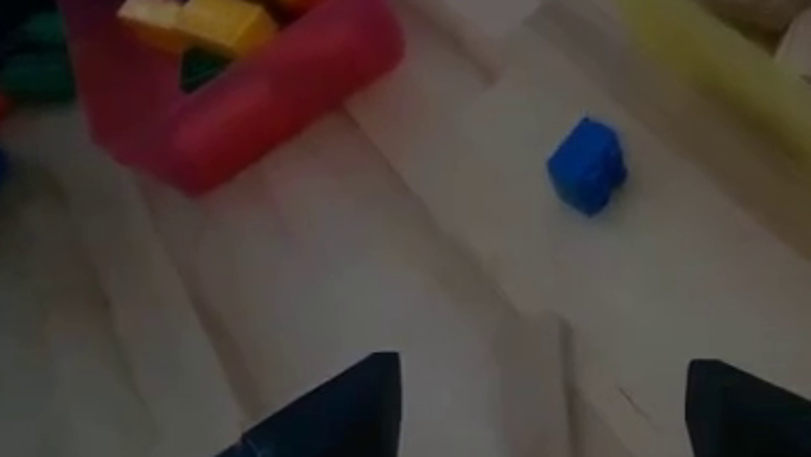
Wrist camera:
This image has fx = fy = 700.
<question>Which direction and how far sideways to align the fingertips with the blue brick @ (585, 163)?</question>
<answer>1.3 in to the right</answer>
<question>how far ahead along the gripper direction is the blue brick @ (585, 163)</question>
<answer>about 8.5 in</answer>
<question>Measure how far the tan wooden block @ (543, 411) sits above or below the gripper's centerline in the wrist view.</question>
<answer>4.2 in down</answer>
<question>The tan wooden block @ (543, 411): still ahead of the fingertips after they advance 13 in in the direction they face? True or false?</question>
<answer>false</answer>
